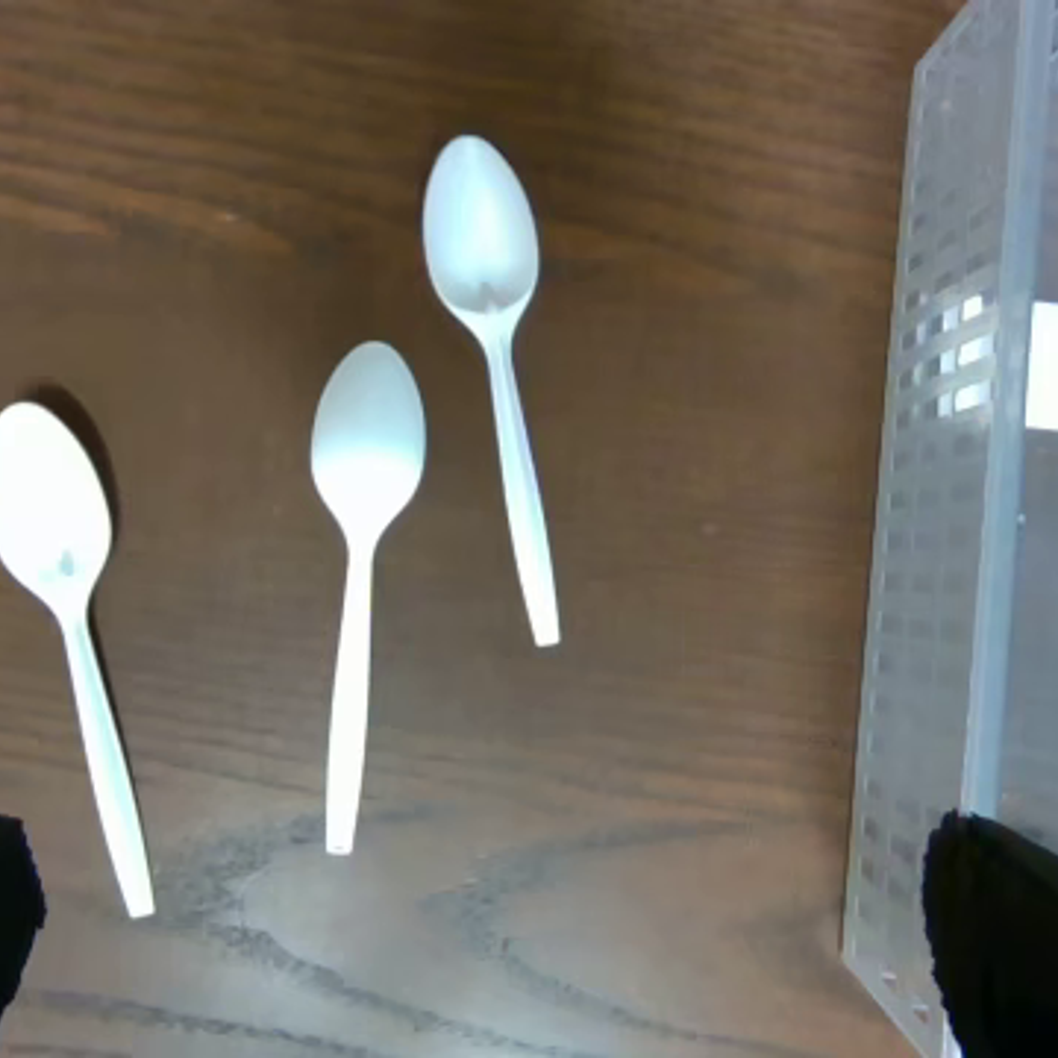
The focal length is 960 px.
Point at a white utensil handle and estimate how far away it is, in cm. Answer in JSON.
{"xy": [119, 812], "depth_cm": 30.9}
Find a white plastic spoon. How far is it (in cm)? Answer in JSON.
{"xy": [365, 430], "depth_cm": 31.6}
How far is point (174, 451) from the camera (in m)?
0.316
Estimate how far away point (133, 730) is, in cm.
31.2
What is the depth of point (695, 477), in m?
0.327
